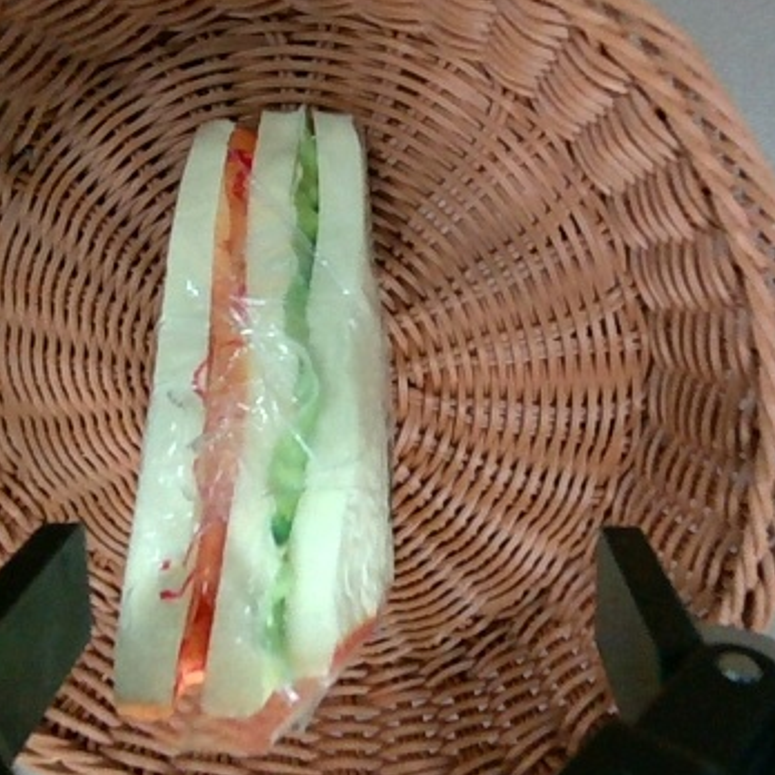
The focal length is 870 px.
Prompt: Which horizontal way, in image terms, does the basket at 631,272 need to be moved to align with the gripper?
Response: left

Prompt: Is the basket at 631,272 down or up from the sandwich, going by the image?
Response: up

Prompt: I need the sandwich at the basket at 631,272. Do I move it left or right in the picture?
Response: right

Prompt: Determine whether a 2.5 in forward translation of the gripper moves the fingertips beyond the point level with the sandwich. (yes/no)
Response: yes

